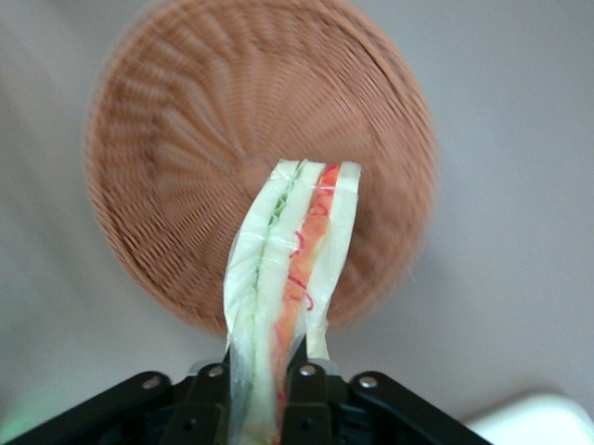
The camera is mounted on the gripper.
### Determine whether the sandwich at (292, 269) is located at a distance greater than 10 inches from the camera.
no

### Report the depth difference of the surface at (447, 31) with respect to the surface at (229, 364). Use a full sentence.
The additional distance from the camera to the surface at (447, 31), beyond the surface at (229, 364), is 6.4 inches.

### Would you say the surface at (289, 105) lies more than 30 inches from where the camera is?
no

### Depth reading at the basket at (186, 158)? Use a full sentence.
The depth at the basket at (186, 158) is 13.4 inches.

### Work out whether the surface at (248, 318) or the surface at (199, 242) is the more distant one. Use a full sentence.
For the surface at (248, 318) versus the surface at (199, 242), the deeper object is the surface at (199, 242).

